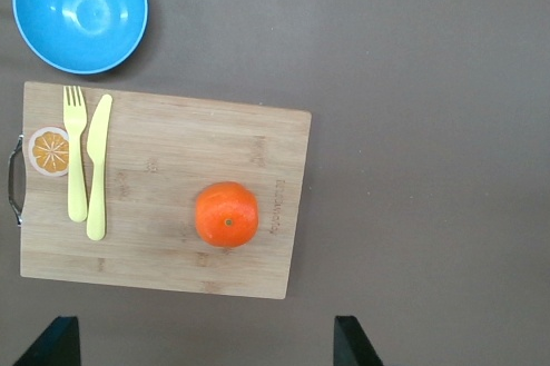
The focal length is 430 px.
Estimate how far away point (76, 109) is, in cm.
48.7
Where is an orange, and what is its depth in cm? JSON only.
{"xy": [227, 208], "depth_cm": 46.1}
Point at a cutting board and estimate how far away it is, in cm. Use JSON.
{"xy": [173, 146], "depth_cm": 50.4}
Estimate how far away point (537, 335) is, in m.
0.587
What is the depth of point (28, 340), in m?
0.554
